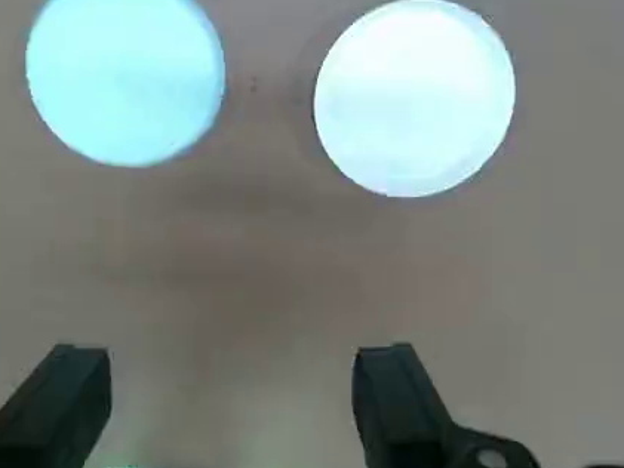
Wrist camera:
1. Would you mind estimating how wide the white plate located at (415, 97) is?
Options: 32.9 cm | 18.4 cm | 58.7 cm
18.4 cm
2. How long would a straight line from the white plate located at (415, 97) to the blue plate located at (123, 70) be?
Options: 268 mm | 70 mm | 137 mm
268 mm
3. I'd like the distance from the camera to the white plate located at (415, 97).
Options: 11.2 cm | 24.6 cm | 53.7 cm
53.7 cm
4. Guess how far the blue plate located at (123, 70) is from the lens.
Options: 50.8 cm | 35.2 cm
50.8 cm
